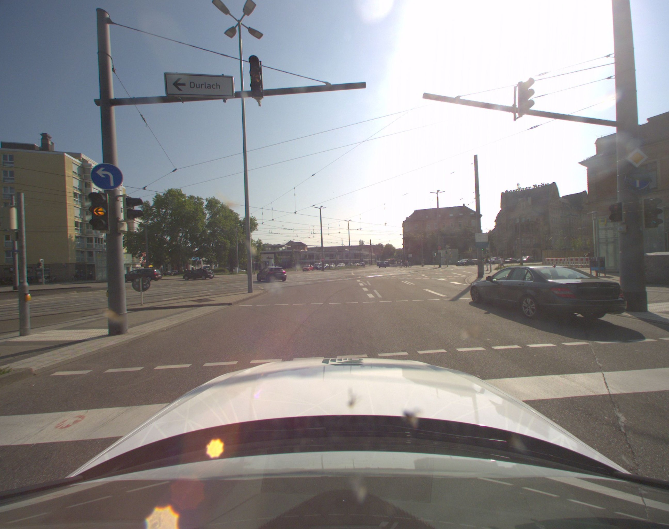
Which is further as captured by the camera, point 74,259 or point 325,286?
point 74,259

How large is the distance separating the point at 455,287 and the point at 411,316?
937cm

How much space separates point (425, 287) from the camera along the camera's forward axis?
15363 mm

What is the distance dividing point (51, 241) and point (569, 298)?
6810cm

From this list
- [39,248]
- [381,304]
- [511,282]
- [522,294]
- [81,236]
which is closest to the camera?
[522,294]

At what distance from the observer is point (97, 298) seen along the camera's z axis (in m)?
14.5

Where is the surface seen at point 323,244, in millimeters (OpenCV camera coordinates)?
(-3421, -3851, 54495)

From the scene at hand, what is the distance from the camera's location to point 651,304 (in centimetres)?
776

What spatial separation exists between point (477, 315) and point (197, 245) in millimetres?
63215

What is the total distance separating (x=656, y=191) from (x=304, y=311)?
33026 millimetres

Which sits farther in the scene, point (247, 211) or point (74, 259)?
point (74, 259)

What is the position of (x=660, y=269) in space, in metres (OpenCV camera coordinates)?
(14.72, 0.28, 11.46)

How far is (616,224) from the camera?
736 cm

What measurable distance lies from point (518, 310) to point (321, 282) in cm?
1441

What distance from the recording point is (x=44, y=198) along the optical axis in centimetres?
4389

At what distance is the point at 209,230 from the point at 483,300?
63755 millimetres

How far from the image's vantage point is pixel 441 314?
23.9 feet

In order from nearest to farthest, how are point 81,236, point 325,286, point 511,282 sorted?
point 511,282 < point 325,286 < point 81,236

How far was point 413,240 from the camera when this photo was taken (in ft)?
255

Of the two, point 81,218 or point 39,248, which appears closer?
point 39,248

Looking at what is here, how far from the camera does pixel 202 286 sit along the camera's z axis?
20.8 m

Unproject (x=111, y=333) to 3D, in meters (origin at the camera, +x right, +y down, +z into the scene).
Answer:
(-5.17, 1.57, 5.68)

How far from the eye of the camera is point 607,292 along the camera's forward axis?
5573 mm
